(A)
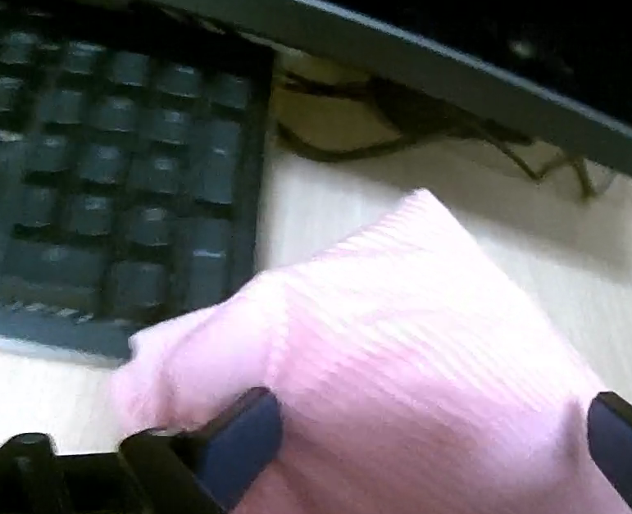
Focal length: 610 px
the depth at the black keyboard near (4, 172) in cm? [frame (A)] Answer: Somewhere near 20.0cm.
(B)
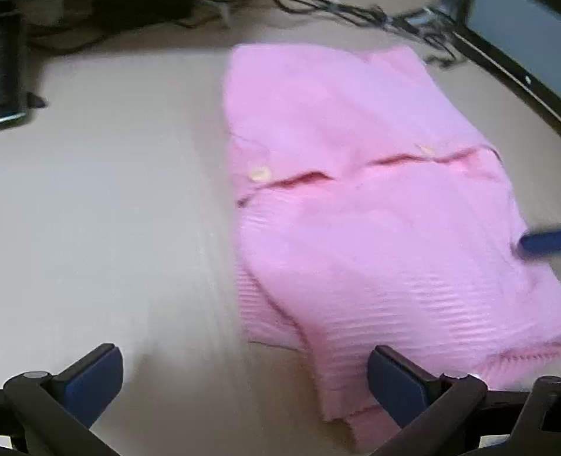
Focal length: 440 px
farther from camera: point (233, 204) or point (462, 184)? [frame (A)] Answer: I think point (462, 184).
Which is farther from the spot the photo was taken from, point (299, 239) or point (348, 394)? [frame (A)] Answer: Point (299, 239) is farther.
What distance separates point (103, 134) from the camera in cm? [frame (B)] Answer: It's 28.6cm away.
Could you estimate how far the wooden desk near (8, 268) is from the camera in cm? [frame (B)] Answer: It's 18.5cm away.
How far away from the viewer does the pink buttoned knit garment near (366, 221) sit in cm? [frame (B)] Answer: 20.6cm from the camera.
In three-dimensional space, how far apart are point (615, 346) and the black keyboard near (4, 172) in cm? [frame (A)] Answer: 31.5cm
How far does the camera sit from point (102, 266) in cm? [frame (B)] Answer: Looks like 19.8cm.
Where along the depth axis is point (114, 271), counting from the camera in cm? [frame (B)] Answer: I'd say 19.7cm.
